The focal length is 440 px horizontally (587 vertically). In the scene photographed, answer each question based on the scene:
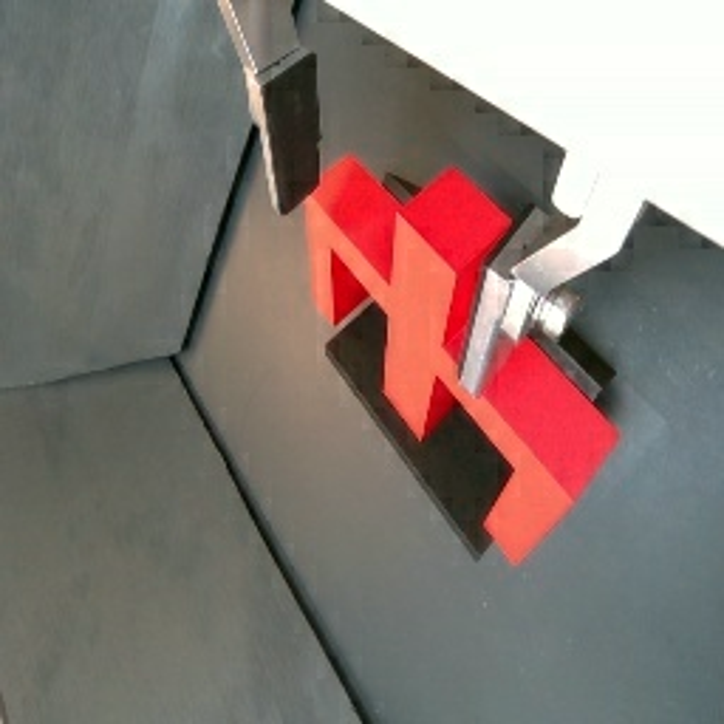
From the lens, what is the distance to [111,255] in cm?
36.1

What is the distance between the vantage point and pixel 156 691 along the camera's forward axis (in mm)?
310

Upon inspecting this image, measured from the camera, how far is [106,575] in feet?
1.12

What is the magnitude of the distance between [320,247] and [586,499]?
6.38 inches

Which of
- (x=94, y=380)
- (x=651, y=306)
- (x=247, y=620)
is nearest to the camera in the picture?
(x=651, y=306)

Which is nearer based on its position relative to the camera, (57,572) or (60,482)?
(57,572)

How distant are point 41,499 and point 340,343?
296mm

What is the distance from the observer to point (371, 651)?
0.30 m

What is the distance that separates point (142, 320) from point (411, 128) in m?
0.26

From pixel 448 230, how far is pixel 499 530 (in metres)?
0.11

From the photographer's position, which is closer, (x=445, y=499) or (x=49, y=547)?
(x=445, y=499)

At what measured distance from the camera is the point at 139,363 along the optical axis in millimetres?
417

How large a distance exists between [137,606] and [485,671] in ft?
0.83

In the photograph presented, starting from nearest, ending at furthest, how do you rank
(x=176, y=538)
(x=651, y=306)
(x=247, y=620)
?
1. (x=651, y=306)
2. (x=247, y=620)
3. (x=176, y=538)

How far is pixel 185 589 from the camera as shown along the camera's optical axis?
336mm

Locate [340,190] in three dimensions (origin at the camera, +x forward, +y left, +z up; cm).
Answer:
(21.4, 0.6, 6.2)

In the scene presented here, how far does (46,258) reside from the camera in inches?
14.25

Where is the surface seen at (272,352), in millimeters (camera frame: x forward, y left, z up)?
(338, 62, 5)

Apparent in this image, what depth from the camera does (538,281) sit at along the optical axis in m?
0.10

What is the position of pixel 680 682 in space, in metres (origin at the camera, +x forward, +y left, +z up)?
(0.196, -0.146, -0.108)

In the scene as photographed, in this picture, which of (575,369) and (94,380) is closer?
(575,369)

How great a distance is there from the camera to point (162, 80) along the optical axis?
0.31 m

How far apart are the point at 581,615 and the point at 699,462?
0.257ft
